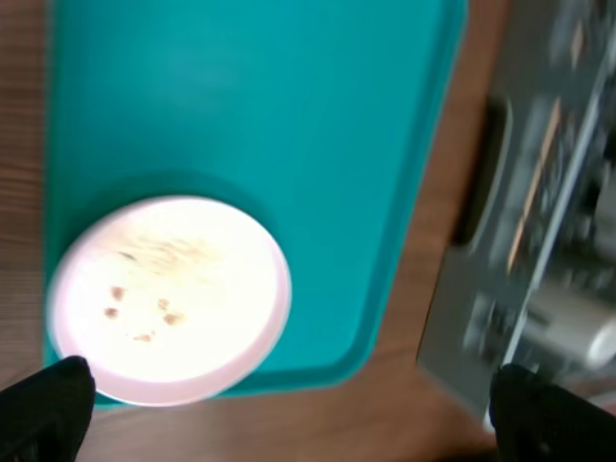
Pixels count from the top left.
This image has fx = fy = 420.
Q: Tell me whether the jaws would still fall short of the bowl near (171,293) once pushed 50 cm along their axis.
A: nope
Q: Estimate the left/right move needed to align the gripper with the bowl near (171,293).
A: 10.1 cm to the left
